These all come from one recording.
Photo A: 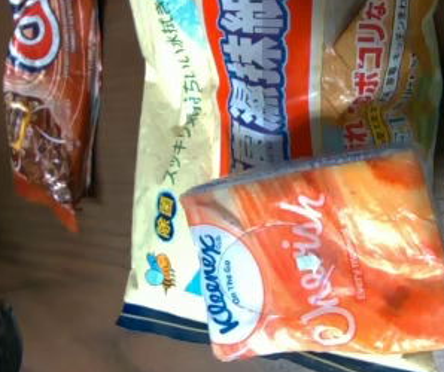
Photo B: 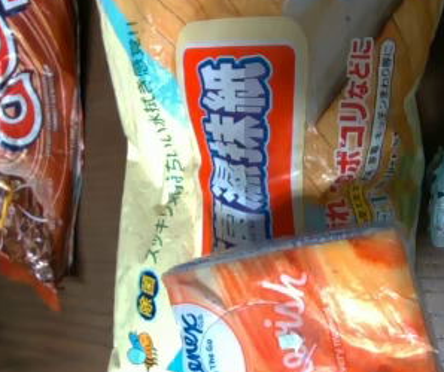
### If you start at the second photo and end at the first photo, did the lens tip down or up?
down

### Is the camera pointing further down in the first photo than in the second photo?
yes

